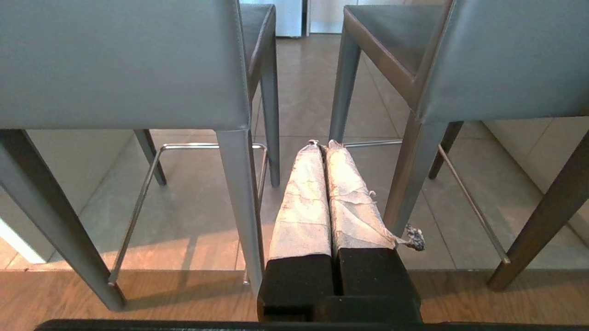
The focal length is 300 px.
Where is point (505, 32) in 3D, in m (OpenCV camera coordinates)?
(0.229, -0.152, 0.323)

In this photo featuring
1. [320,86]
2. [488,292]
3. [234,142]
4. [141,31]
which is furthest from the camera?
[320,86]

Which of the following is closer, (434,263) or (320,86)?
(434,263)

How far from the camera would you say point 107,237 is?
836mm

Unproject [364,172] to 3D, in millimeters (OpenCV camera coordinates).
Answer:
(239, 6, 1051)

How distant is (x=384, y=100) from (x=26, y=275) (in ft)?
4.65

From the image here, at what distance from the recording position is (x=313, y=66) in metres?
1.65

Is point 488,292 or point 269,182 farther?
point 269,182

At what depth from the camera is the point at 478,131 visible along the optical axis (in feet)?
3.94

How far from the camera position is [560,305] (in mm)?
719

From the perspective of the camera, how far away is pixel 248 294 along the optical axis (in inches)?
28.78

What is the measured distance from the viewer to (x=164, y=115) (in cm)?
36.0

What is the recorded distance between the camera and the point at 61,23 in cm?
28.0

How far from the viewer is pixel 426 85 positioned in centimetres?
36.6

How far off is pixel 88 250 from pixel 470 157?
1.19m

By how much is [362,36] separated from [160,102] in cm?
39.6

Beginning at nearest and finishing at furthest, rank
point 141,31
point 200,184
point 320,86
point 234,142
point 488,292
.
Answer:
1. point 141,31
2. point 234,142
3. point 488,292
4. point 200,184
5. point 320,86

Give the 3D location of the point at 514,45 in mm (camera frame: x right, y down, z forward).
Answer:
(247, -142, 334)

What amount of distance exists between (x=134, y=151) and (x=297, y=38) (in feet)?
4.29

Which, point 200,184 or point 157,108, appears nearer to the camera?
point 157,108

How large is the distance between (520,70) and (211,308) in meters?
0.74

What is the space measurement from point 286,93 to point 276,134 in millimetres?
646

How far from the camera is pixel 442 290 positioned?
0.74 m
